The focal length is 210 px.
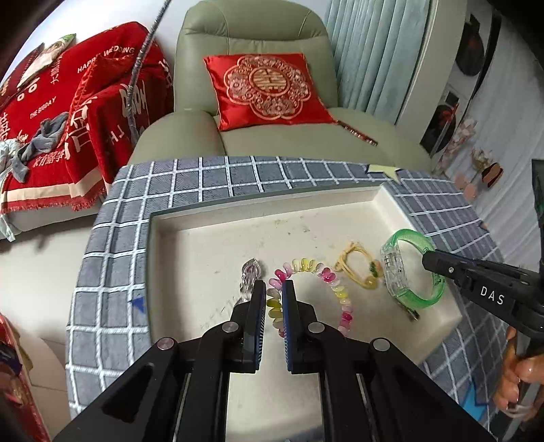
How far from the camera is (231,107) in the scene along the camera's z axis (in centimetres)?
57.3

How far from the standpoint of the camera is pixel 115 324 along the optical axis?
140 mm

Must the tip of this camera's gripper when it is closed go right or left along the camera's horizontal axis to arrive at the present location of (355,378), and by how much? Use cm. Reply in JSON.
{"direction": "right", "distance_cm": 2.4}

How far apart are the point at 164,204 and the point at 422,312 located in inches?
13.19

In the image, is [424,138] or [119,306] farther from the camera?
[424,138]

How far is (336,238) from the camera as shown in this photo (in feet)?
0.748

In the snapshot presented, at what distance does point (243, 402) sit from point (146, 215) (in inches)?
8.82

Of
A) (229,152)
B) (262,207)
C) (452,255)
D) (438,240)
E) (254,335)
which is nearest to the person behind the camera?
(254,335)

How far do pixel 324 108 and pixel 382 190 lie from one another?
0.584 meters

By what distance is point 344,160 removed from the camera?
0.515 meters

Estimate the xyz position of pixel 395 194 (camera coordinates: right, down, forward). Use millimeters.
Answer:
(206, -65, 310)

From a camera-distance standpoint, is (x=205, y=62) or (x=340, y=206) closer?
(x=340, y=206)

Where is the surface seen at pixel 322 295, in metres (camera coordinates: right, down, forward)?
(0.044, 0.058, 0.183)

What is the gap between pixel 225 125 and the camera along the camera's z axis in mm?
584

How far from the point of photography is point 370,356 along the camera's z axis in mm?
60

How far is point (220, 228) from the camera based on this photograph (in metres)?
0.217

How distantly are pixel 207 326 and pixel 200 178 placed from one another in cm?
19.8

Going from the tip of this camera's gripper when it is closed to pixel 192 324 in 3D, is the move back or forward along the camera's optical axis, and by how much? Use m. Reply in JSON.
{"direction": "forward", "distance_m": 0.023}

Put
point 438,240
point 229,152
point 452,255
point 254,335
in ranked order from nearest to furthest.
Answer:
point 254,335 < point 452,255 < point 438,240 < point 229,152

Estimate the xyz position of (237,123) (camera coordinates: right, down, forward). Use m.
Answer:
(-0.113, -0.336, 0.579)

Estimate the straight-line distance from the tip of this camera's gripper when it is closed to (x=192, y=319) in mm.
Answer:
82

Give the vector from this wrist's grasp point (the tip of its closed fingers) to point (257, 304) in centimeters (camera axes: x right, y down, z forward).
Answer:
(-0.7, -0.1, -3.7)

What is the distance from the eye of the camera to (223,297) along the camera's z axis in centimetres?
17.2

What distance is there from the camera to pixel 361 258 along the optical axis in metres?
0.215

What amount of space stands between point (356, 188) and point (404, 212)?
7.2 cm

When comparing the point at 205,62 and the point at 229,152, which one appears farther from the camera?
the point at 205,62

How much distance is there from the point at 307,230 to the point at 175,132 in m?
0.439
